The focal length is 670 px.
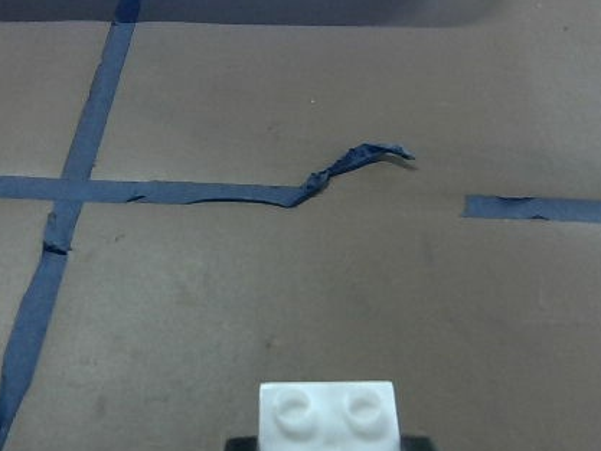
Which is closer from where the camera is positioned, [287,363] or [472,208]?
[287,363]

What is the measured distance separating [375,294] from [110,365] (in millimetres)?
82

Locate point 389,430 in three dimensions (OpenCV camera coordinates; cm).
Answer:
(2.0, 4.6, 14.9)

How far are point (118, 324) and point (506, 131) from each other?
15.9 centimetres

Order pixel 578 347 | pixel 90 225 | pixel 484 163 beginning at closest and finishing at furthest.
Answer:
pixel 578 347 → pixel 90 225 → pixel 484 163

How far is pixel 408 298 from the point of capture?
20.9cm

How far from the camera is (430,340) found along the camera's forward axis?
200mm

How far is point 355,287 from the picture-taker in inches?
8.27

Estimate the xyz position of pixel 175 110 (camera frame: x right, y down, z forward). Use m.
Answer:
(-0.048, -0.044, 0.257)

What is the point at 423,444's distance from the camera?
151 mm

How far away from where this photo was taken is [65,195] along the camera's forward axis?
0.749 ft

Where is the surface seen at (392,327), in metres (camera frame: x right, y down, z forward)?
(0.028, 0.031, 0.202)

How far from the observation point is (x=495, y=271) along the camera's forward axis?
0.22 meters

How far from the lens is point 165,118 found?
0.834 feet

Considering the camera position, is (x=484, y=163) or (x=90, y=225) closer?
(x=90, y=225)

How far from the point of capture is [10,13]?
0.29m

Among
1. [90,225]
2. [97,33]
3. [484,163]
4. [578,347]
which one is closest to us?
[578,347]

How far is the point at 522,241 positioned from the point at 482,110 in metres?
0.06

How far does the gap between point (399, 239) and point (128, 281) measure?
89 millimetres

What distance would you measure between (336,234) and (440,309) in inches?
1.65

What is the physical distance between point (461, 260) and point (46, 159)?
149 millimetres

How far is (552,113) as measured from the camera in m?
0.27
